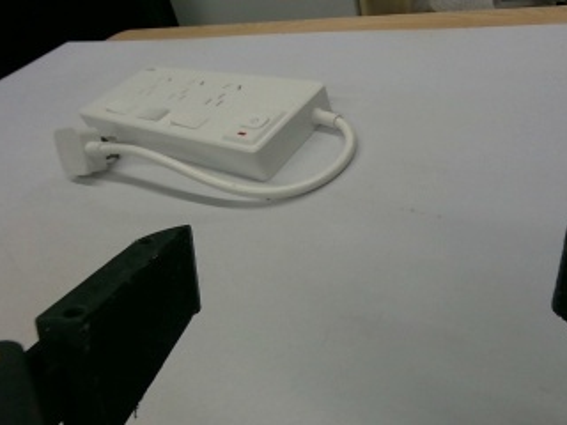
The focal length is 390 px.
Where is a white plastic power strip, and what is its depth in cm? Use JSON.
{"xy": [229, 123], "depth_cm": 26.7}
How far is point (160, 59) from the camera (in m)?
0.46
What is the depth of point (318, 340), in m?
0.17
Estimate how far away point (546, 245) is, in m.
0.18
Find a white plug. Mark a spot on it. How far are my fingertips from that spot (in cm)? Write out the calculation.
Where the fingertips would meet: at (370, 234), depth ~ 11.2 cm
White plug: at (80, 163), depth ~ 28.6 cm
Forward = object depth - fingertip depth = 28.6 - 11.2 = 17.4 cm
Right of the fingertips ~ -20.2 cm
Down from the fingertips ~ -4.3 cm
Total distance = sqrt(forward**2 + right**2 + down**2) = sqrt(17.4**2 + (-20.2)**2 + (-4.3)**2) = 27.0 cm
